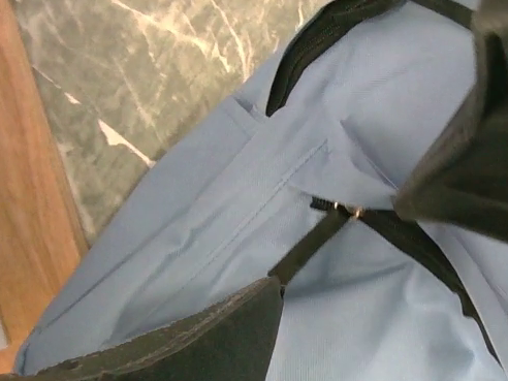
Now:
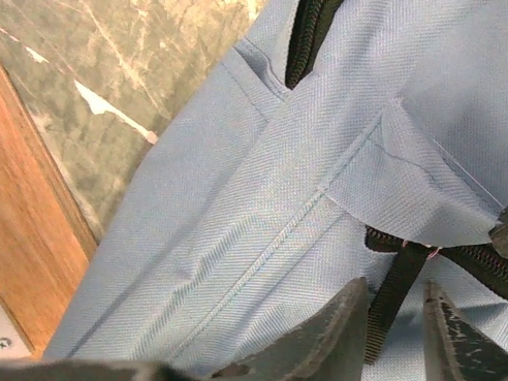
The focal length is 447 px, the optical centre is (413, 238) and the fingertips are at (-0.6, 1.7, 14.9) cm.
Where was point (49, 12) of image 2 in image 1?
[90, 70]
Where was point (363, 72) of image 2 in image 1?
[319, 108]
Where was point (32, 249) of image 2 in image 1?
[33, 249]
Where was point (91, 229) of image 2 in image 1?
[86, 238]
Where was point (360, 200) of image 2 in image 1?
[311, 182]
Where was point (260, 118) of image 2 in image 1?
[245, 135]
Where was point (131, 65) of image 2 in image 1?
[147, 111]
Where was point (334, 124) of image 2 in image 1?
[296, 138]
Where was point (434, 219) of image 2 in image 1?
[356, 189]
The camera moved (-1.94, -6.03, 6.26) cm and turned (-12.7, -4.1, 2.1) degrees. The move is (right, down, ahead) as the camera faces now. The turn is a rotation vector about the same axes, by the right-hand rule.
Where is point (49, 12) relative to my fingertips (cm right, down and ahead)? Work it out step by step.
Same point in image 1: (90, 70)
Lens distortion: small
Corrected for the turn = (90, 70) rotated by (12.7, 4.1, -2.1) degrees = (96, -30)
Parallax in x = 96 - 49 = 47 px
Pixels from centre = 96 - 413 = -317 px
Depth = (focal length · move right - pixels from centre · move ahead) / parallax = (447 · (-1.94) - (-317) · 6.26) / 47 = (-867.18 - (-1984.42)) / 47 = 1117.24 / 47 = 23.8 cm
Right of the camera ≈ -19.7 cm
Down from the camera ≈ -12.2 cm
From the fingertips = (right, down, depth) - fingertips = (-19.7, -12.2, 23.8) - (-0.6, 1.7, 14.9) = (-19.1, -13.9, 8.9) cm
Between the fingers? no
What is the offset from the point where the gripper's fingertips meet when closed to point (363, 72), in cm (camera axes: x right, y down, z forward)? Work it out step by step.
Same point in image 1: (319, 108)
Lens distortion: small
Corrected for the turn = (319, 108) rotated by (12.7, 4.1, -2.1) degrees = (338, -3)
Parallax in y = -3 - 72 = -75 px
Pixels from centre = -3 - 238 = -241 px
Depth = (focal length · move down - pixels from centre · move ahead) / parallax = (447 · (-6.03) - (-241) · 6.26) / (-75) = (-2695.41 - (-1508.66)) / (-75) = -1186.75 / (-75) = 15.8 cm
Right of the camera = (x - centre x) · depth / focal length = (363 - 413) · 15.8 / 447 = -1.8 cm
Down from the camera = (y - centre y) · depth / focal length = (72 - 238) · 15.8 / 447 = -5.9 cm
From the fingertips = (right, down, depth) - fingertips = (-1.8, -5.9, 15.8) - (-0.6, 1.7, 14.9) = (-1.2, -7.6, 0.9) cm
Between the fingers? no
